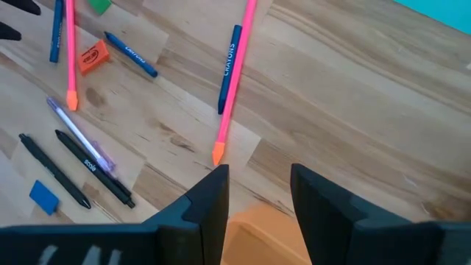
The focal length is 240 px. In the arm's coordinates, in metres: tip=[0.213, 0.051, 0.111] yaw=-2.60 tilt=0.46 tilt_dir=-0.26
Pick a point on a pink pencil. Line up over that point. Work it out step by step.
Pink pencil: pixel (218, 151)
Going straight down, the gripper lands at: (293, 148)
Offset right in the image ≈ -0.075 m
Offset up in the image ≈ -0.004 m
Image right, in the arm's axes = (cos(yaw), sin(yaw)) = (cos(-2.60), sin(-2.60)) = (-0.857, -0.516)
Image up, in the arm's axes = (-sin(yaw), cos(yaw)) = (0.516, -0.857)
Move = offset right × image right + offset up × image up = -0.075 × (-0.857, -0.516) + (-0.004) × (0.516, -0.857) = (0.062, 0.042) m
Goal = tip + move = (0.213, 0.051) + (0.062, 0.042) = (0.275, 0.093) m
Length of the move = √(0.062² + 0.042²) = 0.075 m
Lined up to begin with (within 0.02 m)? 0.075 ≥ 0.02, so no
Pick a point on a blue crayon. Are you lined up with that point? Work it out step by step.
Blue crayon: pixel (118, 43)
Going straight down, the gripper lands at: (293, 148)
Offset right in the image ≈ -0.199 m
Offset up in the image ≈ 0.115 m
Image right, in the arm's axes = (cos(yaw), sin(yaw)) = (cos(-2.60), sin(-2.60)) = (-0.857, -0.516)
Image up, in the arm's axes = (-sin(yaw), cos(yaw)) = (0.516, -0.857)
Move = offset right × image right + offset up × image up = -0.199 × (-0.857, -0.516) + 0.115 × (0.516, -0.857) = (0.230, 0.004) m
Goal = tip + move = (0.213, 0.051) + (0.230, 0.004) = (0.443, 0.055) m
Length of the move = √(0.230² + 0.004²) = 0.230 m
Lined up (within 0.02 m)? 0.230 ≥ 0.02, so no
